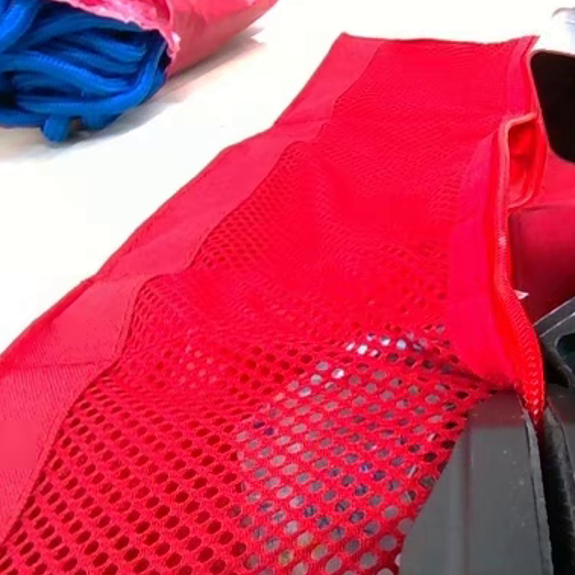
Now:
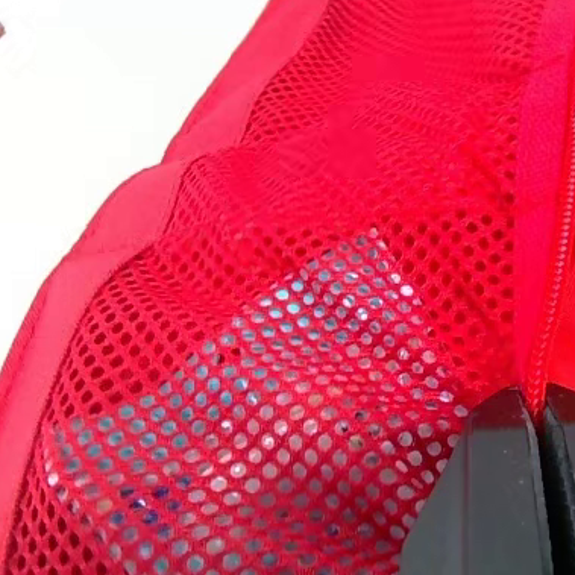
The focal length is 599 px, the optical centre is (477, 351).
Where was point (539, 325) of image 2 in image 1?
moved
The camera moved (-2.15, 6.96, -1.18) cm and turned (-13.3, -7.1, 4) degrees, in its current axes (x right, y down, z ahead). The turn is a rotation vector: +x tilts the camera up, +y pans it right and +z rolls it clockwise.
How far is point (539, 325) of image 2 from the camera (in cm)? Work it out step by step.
Same point in image 1: it moved, so can't triangulate
Estimated depth ≈ 9.8 cm
